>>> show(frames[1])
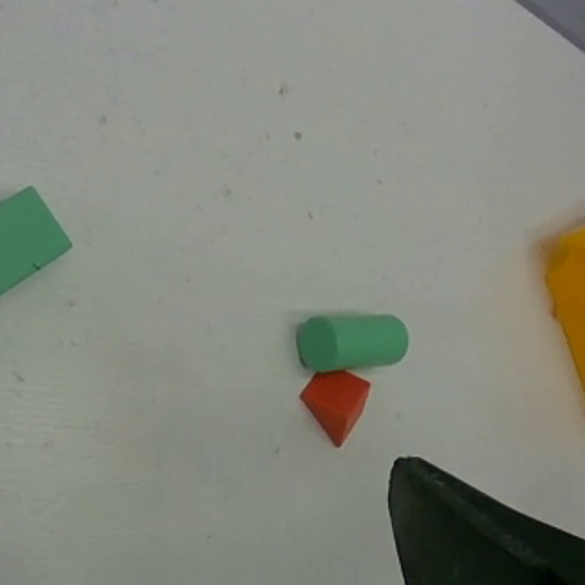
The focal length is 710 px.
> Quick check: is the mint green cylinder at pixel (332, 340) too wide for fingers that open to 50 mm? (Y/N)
N
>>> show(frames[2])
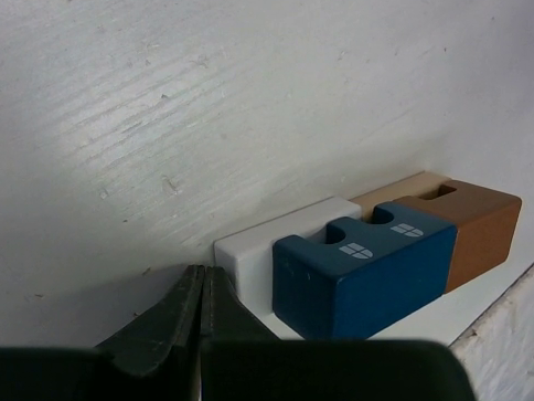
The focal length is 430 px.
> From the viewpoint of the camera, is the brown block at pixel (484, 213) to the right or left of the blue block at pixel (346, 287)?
right
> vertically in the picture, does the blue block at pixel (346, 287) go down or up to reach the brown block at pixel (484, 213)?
up
